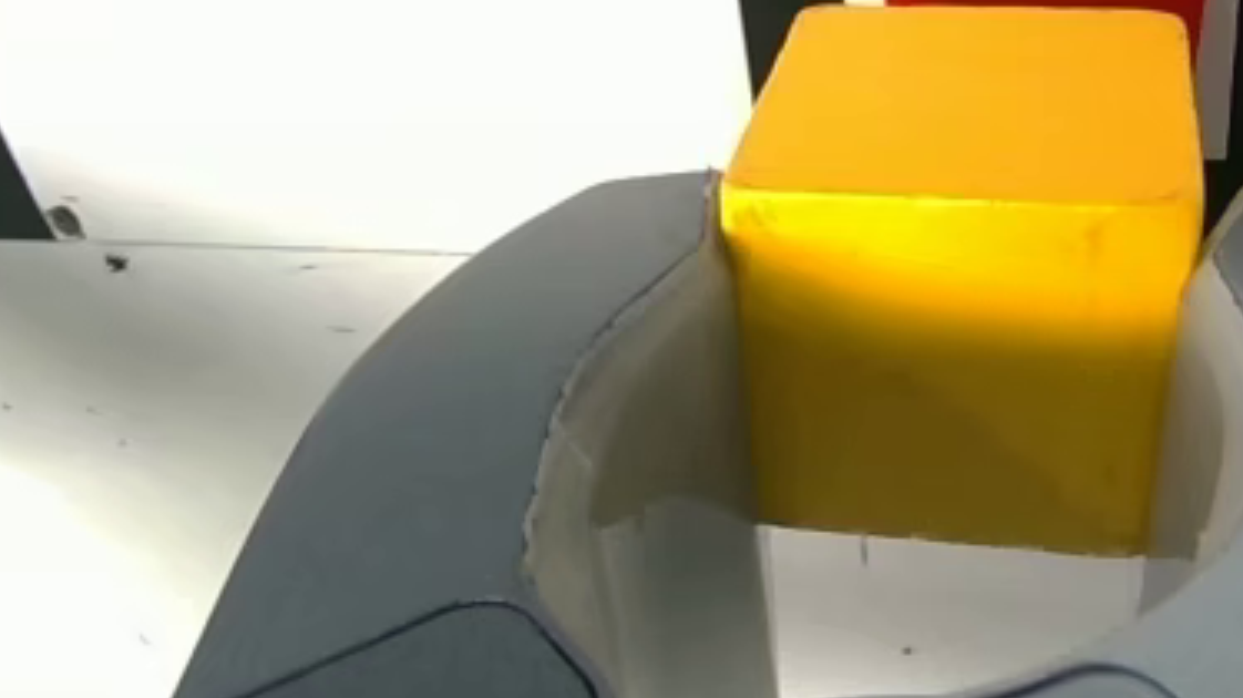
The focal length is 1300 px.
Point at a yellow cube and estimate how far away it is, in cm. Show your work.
Pixel: (968, 274)
Opposite edges: (736, 280), (1191, 280)
Size in the image = 1191 - 736 = 455 px
Physical size: about 3.6 cm
Distance from the camera = focal length * physical size / size in the image = 1300 * 3.6 / 455 = 10.3 cm
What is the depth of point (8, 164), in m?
0.28
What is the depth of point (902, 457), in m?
0.12
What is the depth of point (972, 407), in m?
0.11
